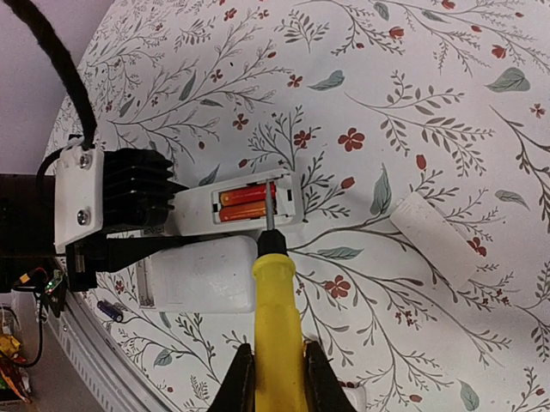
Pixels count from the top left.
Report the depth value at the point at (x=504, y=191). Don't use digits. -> fourteen centimetres
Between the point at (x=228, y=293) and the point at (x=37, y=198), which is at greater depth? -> the point at (x=228, y=293)
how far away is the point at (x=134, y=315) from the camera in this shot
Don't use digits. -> twenty-six centimetres
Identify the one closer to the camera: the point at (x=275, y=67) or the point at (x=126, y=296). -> the point at (x=275, y=67)
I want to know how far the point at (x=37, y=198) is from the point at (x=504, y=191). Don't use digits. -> twenty-eight centimetres
